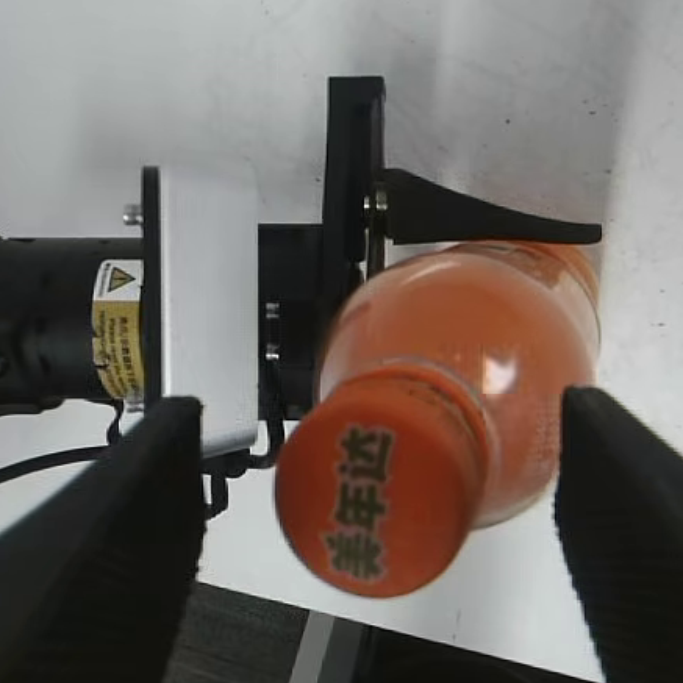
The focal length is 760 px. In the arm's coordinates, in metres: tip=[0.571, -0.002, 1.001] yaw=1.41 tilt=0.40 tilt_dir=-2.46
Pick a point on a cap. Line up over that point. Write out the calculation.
Cap: pixel (380, 499)
Where the gripper would land: (382, 451)
Offset right in the image ≈ 0.004 m
Offset up in the image ≈ -0.001 m
Image right, in the arm's axes = (cos(yaw), sin(yaw)) = (cos(1.41), sin(1.41)) = (0.160, 0.987)
Image up, in the arm's axes = (-sin(yaw), cos(yaw)) = (-0.987, 0.160)
Move = offset right × image right + offset up × image up = 0.004 × (0.160, 0.987) + (-0.001) × (-0.987, 0.160) = (0.002, 0.004) m
New position = tip + move = (0.571, -0.002) + (0.002, 0.004) = (0.573, 0.002) m
Distance to move = √(0.002² + 0.004²) = 0.004 m
Already lined up (within 0.02 m)? 0.004 < 0.02, so yes
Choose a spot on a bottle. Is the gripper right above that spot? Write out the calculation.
Bottle: pixel (496, 343)
Where the gripper would land: (382, 451)
Offset right in the image ≈ 0.013 m
Offset up in the image ≈ 0.011 m
Image right, in the arm's axes = (cos(yaw), sin(yaw)) = (cos(1.41), sin(1.41)) = (0.160, 0.987)
Image up, in the arm's axes = (-sin(yaw), cos(yaw)) = (-0.987, 0.160)
Move = offset right × image right + offset up × image up = 0.013 × (0.160, 0.987) + 0.011 × (-0.987, 0.160) = (-0.009, 0.015) m
New position = tip + move = (0.571, -0.002) + (-0.009, 0.015) = (0.562, 0.013) m
Distance to move = √((-0.009)² + 0.015²) = 0.017 m
Lined up (within 0.02 m)? 0.017 < 0.02, so yes
